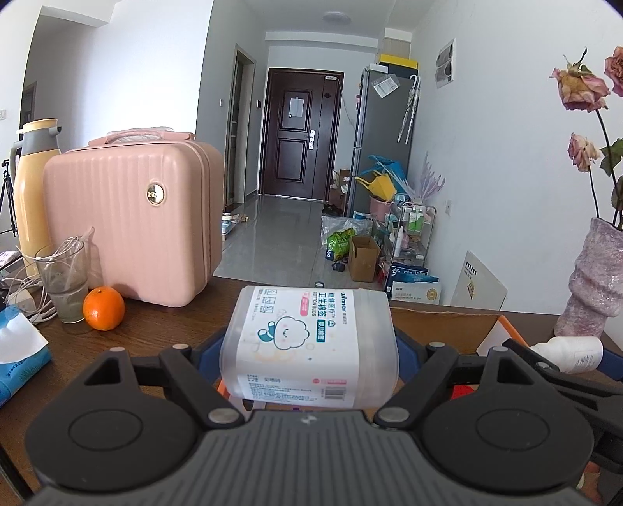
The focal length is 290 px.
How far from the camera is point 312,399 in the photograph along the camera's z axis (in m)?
0.12

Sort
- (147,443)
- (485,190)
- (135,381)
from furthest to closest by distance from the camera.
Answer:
1. (485,190)
2. (135,381)
3. (147,443)

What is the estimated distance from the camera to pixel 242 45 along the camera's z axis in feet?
9.01

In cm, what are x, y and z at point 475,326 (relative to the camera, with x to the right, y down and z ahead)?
(22.5, 9.1, 34.3)

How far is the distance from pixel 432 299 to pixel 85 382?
5.501 ft

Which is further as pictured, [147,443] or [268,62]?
[268,62]

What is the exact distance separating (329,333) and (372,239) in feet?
7.35

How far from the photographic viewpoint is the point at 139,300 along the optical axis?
1.265 ft

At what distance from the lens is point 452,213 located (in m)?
1.57

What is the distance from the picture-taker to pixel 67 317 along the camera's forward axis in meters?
0.31

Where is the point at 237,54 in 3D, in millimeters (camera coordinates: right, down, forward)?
(-865, -2439, 2759)

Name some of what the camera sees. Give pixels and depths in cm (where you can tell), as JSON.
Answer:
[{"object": "clear cotton-bud box", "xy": [308, 343]}, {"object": "pink suitcase", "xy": [132, 222], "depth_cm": 33.0}, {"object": "open cardboard box", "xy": [440, 323], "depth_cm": 34.3}, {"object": "blue tissue pack", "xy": [20, 358]}, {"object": "yellow thermos", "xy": [33, 187]}]

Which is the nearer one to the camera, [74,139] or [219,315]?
[219,315]

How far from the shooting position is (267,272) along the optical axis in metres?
2.25

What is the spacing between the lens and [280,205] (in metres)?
4.16

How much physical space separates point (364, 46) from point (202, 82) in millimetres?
2647

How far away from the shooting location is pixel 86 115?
218.2 cm

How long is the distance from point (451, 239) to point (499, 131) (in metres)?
0.70
